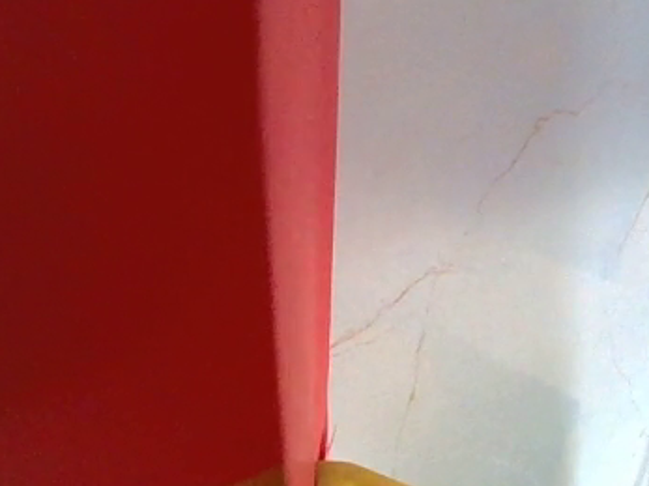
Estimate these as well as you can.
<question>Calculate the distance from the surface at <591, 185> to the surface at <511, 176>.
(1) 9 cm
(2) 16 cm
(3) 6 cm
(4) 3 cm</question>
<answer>3</answer>
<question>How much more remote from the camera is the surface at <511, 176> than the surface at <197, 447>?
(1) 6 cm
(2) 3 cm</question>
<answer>1</answer>
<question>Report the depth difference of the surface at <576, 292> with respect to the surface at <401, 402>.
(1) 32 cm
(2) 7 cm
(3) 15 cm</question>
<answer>2</answer>
